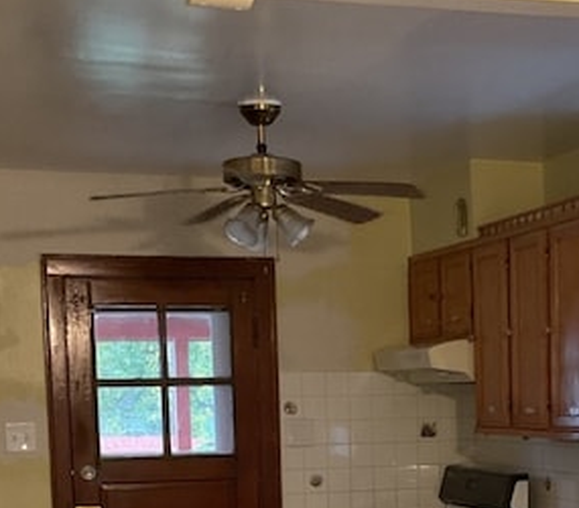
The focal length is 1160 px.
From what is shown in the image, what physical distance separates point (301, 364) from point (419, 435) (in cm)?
67

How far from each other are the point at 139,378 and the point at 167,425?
0.25m

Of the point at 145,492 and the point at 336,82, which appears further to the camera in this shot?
the point at 145,492

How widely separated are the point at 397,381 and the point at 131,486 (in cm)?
134

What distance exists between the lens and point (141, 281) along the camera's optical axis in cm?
539

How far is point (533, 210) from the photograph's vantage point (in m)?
4.73

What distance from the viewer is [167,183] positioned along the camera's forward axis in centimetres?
547

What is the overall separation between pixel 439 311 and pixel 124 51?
2381mm

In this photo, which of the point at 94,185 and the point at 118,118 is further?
the point at 94,185

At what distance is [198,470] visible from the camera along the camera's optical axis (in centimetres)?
537

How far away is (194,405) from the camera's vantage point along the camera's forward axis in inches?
214

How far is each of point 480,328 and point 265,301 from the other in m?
1.15

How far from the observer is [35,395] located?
5245 millimetres

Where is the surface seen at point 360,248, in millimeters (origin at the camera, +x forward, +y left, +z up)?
(5657, -345, 24)

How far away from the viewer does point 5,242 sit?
208 inches

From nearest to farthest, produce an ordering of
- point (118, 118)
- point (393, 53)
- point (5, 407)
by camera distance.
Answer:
point (393, 53)
point (118, 118)
point (5, 407)

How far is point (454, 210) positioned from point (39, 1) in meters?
2.66

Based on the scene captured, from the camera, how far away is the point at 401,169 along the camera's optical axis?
17.3 feet

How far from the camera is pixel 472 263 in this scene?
4923mm

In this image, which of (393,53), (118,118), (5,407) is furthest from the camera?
(5,407)

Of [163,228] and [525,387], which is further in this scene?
[163,228]

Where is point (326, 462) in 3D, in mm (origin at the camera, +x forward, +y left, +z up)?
(5489, -171, -988)

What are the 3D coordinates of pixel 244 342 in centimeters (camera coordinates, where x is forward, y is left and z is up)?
(547, 21, -41)
